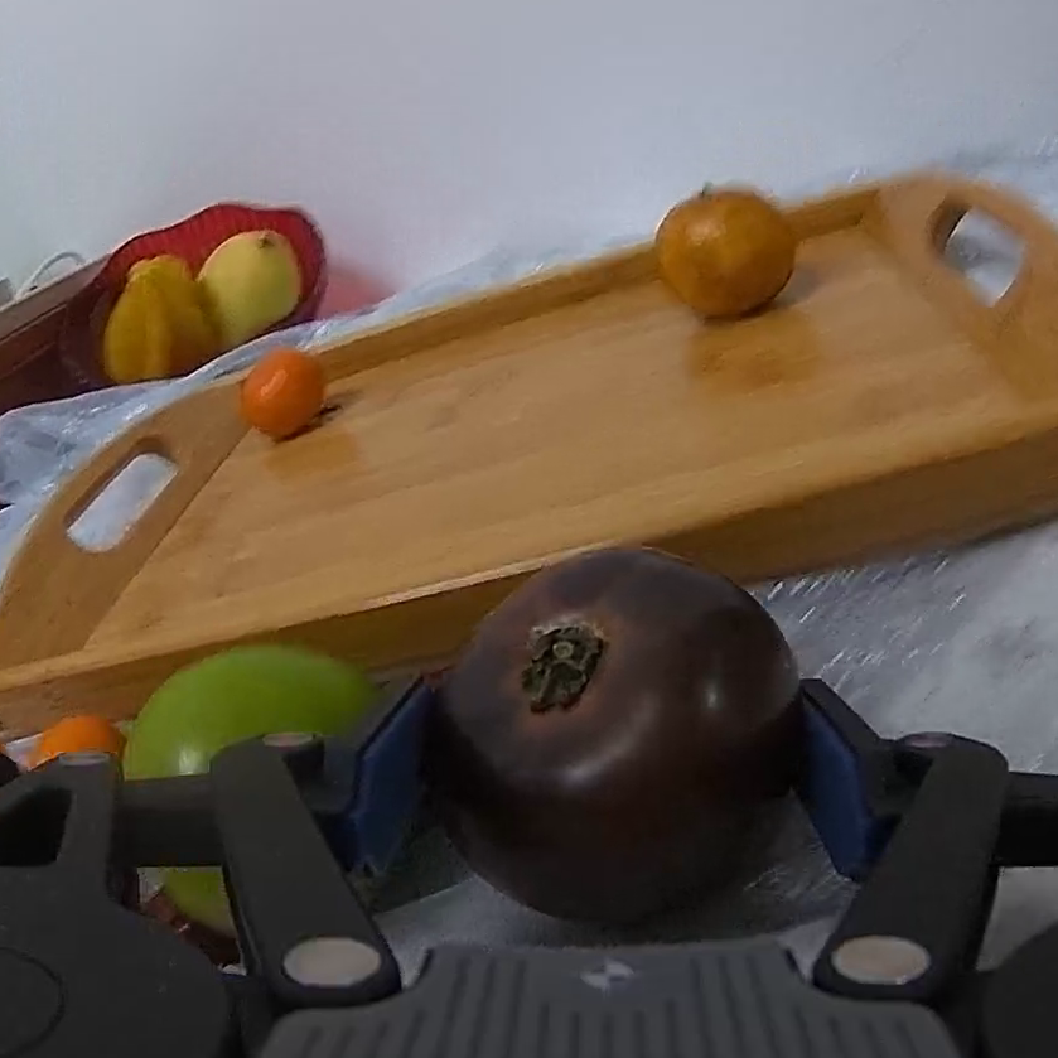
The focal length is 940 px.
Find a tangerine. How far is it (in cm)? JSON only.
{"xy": [723, 245], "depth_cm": 32.8}
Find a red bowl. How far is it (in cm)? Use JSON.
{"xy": [78, 358], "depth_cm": 61.1}
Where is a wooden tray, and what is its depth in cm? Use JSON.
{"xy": [498, 433], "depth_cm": 32.1}
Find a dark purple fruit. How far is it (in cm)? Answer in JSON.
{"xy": [618, 718], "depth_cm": 11.3}
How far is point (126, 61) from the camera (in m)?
0.71
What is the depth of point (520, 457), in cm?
29.9
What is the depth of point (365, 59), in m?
0.71
